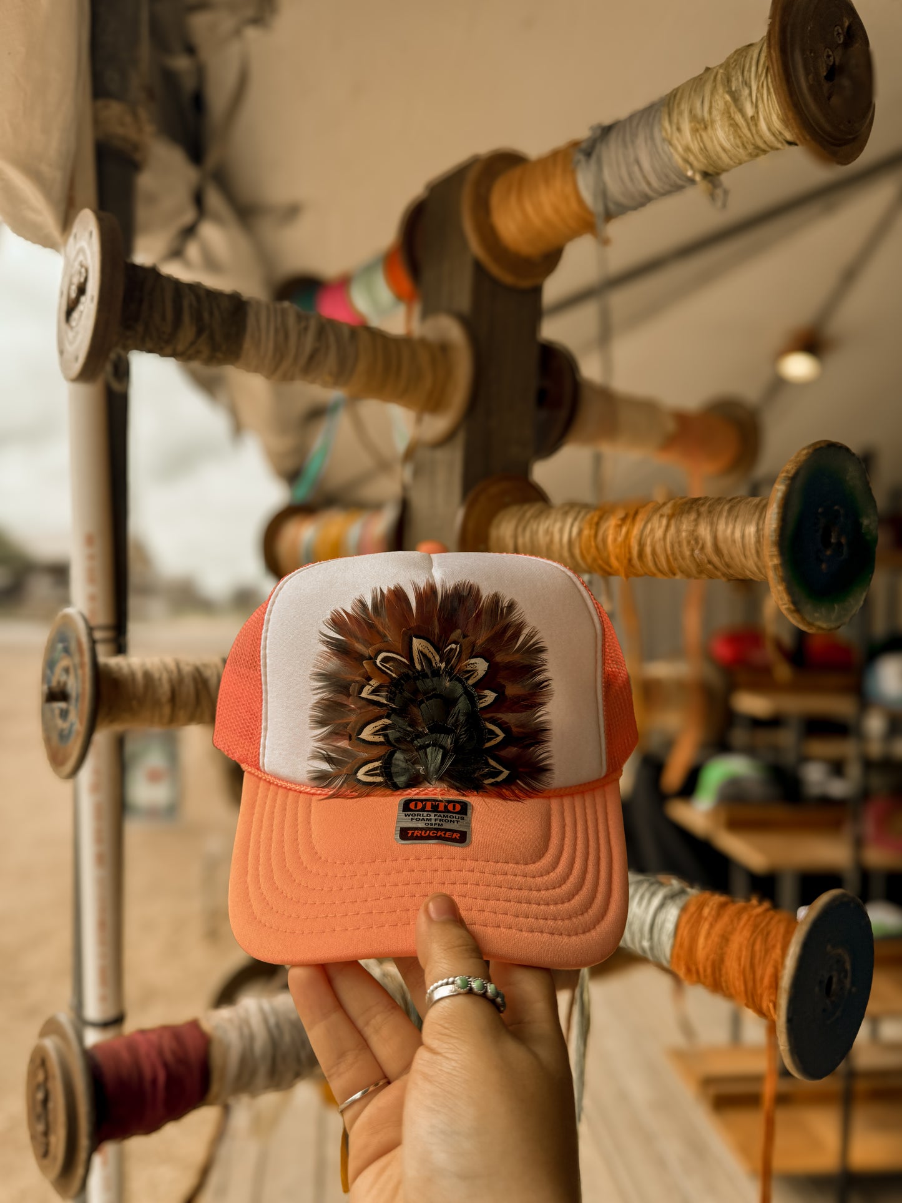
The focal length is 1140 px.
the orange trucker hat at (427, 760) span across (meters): 0.192
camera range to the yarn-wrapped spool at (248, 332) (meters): 0.662
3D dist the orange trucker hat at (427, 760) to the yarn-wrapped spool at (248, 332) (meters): 0.281
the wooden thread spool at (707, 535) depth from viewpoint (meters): 0.562
